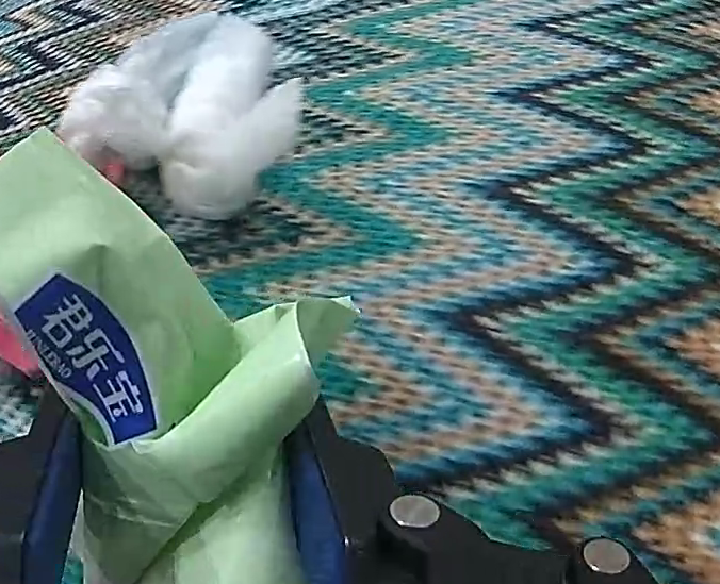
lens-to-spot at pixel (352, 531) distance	8.1 centimetres.
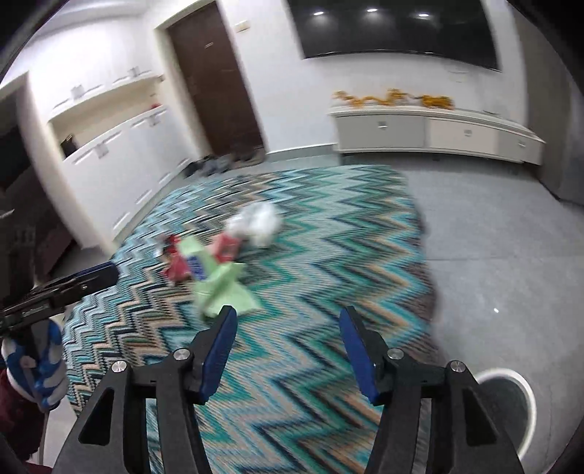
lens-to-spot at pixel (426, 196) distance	103.8 centimetres.
